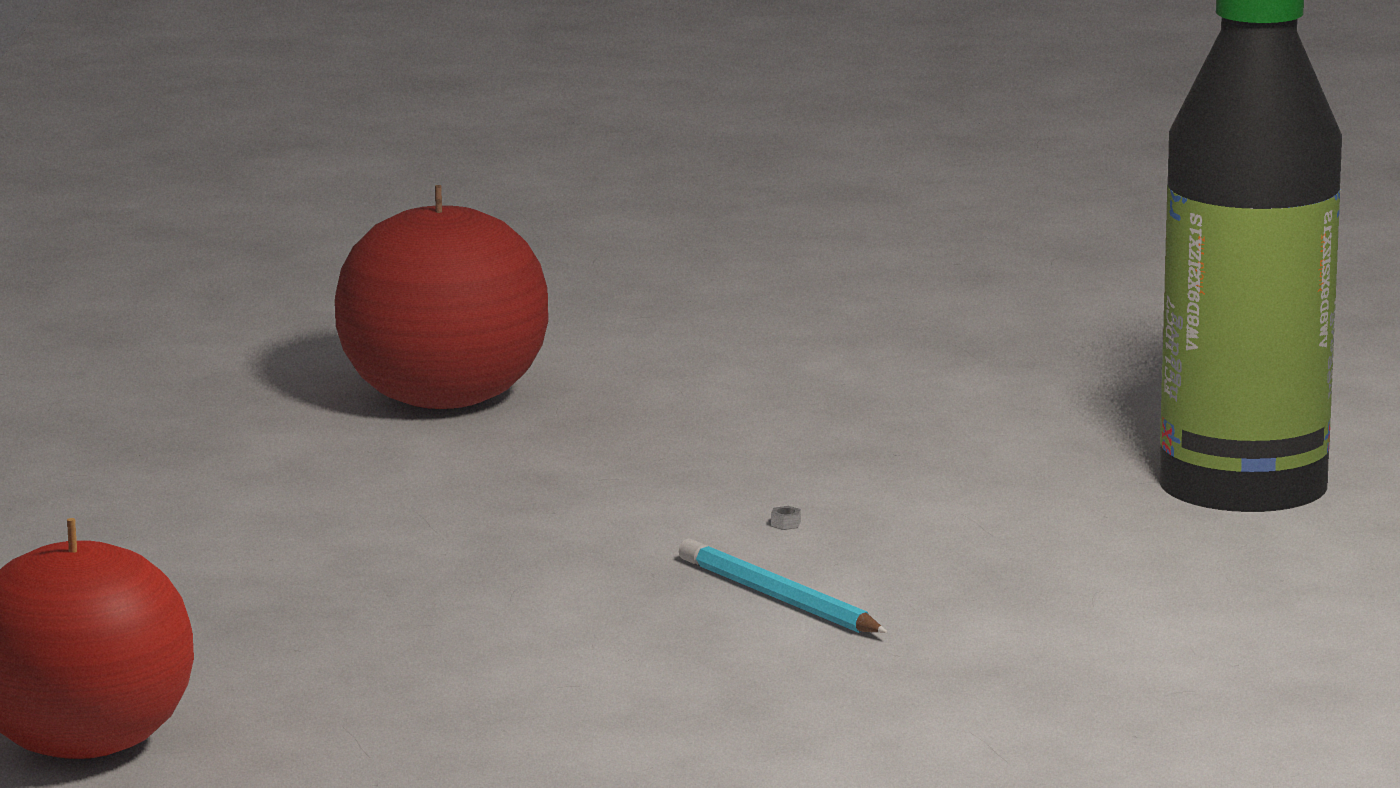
Depth to the nut at (785,517), please.
(1) 2.8 ft
(2) 4.7 ft
(2)
Which one is deeper in the image, the bottle at (1250,271) or the point at (896,131)?
(1) the bottle at (1250,271)
(2) the point at (896,131)
(2)
The point at (1152,325): how much farther than the point at (1254,418)?
(1) 0.7 ft
(2) 1.2 ft
(1)
